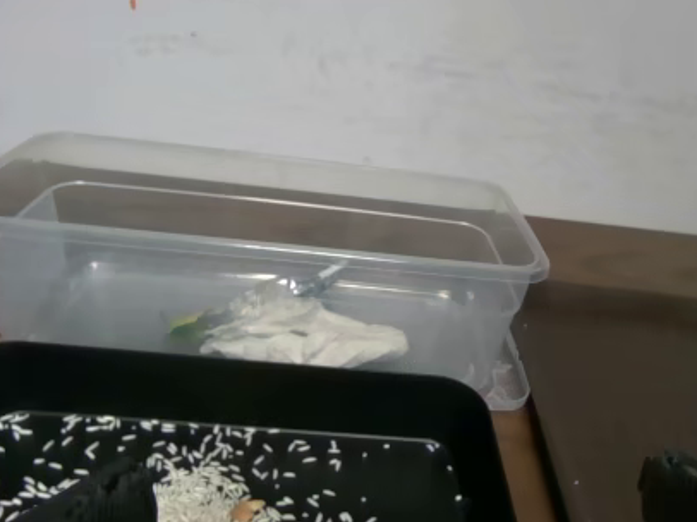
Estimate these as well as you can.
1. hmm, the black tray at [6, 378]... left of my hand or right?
left
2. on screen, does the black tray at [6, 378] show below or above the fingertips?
above
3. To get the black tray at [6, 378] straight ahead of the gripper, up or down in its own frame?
down
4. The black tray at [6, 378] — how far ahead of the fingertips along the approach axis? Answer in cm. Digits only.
16.5
